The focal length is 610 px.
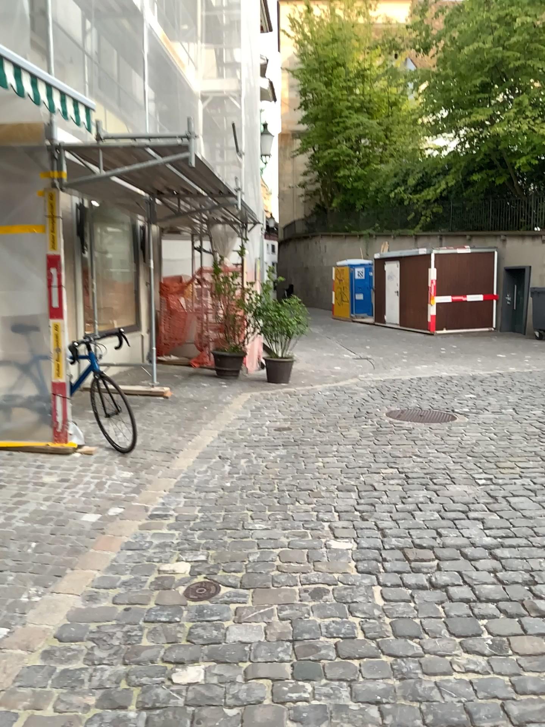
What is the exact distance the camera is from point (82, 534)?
339 centimetres

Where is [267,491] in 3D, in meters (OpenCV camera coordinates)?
(-0.05, 0.88, 4.11)

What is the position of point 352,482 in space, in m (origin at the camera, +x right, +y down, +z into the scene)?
(0.55, 0.86, 4.27)

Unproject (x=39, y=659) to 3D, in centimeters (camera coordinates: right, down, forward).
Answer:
(-90, 115, 233)

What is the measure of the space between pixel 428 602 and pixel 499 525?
100cm

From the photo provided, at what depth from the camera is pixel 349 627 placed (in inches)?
99.0

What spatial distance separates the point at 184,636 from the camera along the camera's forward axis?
2465mm

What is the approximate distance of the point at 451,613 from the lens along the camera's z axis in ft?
8.53

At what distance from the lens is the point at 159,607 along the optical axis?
2680 mm

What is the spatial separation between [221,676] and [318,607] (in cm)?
59

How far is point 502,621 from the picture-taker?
2525mm

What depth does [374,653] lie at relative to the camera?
2340mm

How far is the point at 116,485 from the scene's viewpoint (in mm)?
4148

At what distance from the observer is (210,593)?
2.80 metres

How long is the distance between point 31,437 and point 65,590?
238 cm
